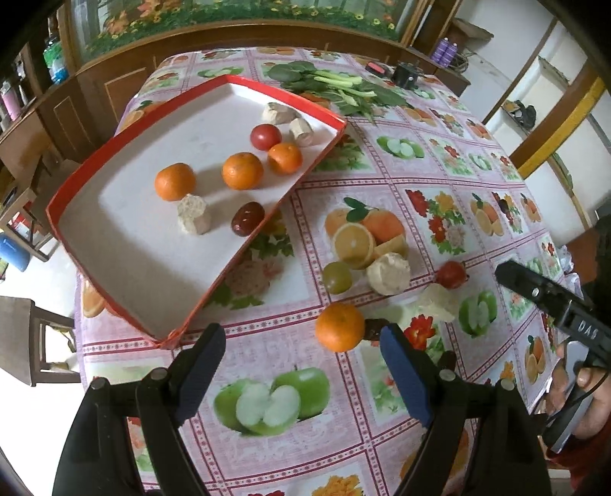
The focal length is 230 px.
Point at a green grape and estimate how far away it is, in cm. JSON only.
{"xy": [336, 274], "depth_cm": 17.7}
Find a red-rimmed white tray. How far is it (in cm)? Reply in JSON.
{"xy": [155, 274], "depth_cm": 15.6}
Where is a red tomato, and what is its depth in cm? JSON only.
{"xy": [264, 135], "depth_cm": 20.4}
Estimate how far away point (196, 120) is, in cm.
23.0
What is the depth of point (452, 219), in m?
0.254
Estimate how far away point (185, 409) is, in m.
0.062
